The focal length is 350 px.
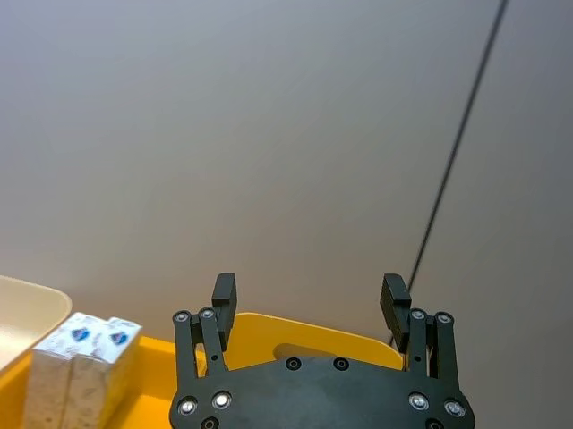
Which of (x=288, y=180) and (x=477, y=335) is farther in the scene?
(x=477, y=335)

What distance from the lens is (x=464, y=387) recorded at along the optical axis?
0.415 metres

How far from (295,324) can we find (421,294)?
14.5 cm

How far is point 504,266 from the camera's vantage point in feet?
1.202

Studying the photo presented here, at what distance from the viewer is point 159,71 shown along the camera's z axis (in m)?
0.349

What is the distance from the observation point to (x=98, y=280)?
42.7 cm

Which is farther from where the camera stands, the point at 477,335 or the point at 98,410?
the point at 477,335

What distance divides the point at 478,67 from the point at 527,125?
72 mm

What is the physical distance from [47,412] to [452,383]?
376 mm

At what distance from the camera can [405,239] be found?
14.60 inches

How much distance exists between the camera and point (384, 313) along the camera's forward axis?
0.164 m

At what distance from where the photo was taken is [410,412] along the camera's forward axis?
10.6 centimetres

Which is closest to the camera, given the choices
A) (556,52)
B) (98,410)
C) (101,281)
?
(556,52)

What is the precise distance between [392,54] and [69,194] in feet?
1.232

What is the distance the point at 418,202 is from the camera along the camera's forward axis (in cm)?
35.8

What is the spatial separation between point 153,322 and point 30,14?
0.356 meters

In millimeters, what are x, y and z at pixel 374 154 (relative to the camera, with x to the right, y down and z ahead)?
(86, -60, 349)

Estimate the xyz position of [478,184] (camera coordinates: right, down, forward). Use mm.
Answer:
(188, -30, 346)

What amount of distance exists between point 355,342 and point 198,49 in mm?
358

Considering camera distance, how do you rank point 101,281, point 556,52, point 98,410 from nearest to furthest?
point 556,52 → point 98,410 → point 101,281

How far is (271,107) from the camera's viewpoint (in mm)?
347

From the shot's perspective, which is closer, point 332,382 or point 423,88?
point 332,382

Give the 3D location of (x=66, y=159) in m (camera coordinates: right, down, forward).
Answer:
(-0.245, -0.061, 0.387)
